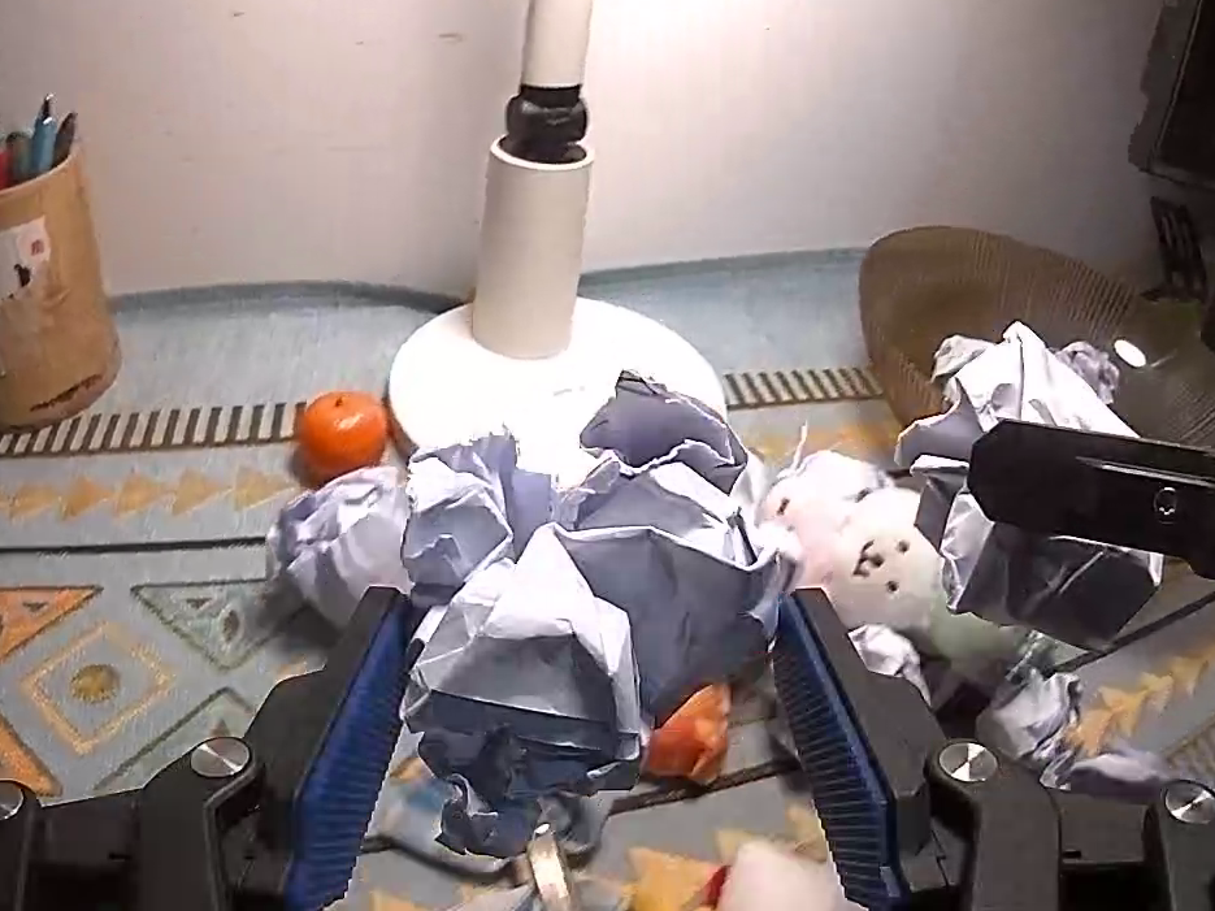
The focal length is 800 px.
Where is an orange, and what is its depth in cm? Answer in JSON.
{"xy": [341, 430], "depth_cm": 31.7}
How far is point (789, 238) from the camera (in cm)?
49.0
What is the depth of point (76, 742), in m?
0.21
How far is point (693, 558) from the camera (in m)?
0.11
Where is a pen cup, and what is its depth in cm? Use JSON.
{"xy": [9, 267], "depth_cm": 27.7}
